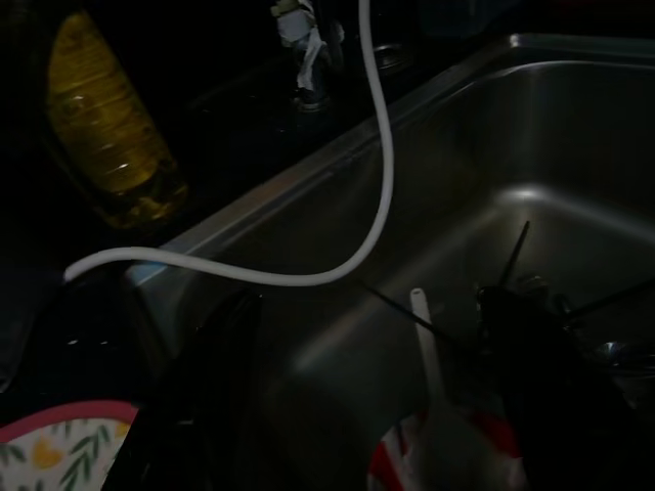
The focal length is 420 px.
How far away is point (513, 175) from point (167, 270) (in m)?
0.436

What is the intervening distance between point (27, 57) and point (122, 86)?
5.9 cm

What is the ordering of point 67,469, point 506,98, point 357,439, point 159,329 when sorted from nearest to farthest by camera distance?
point 67,469 < point 159,329 < point 357,439 < point 506,98

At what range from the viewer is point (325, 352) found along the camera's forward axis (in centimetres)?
46.1

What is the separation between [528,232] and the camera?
528 mm

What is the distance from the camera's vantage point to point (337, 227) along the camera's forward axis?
0.431 meters

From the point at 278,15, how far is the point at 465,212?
1.057ft

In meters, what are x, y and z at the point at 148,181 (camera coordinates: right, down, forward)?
(-0.159, -0.056, 0.359)

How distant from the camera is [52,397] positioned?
24.6 centimetres

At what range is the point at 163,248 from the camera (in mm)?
352

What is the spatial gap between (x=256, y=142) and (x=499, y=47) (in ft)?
1.015

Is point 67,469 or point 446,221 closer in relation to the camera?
point 67,469

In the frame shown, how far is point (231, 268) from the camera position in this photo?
348mm

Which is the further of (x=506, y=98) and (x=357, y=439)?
(x=506, y=98)

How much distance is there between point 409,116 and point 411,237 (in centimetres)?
14.4

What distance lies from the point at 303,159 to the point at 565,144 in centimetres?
32.0

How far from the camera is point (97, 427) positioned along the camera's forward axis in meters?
0.204

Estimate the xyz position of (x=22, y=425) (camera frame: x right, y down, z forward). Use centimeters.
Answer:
(-16.2, 9.4, 21.5)

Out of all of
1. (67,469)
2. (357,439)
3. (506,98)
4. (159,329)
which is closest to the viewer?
(67,469)

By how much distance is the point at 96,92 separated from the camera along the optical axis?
1.023ft

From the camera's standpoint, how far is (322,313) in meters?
0.460

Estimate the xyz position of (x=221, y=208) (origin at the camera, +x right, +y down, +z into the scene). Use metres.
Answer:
(-0.101, -0.034, 0.377)

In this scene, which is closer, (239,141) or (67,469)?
(67,469)
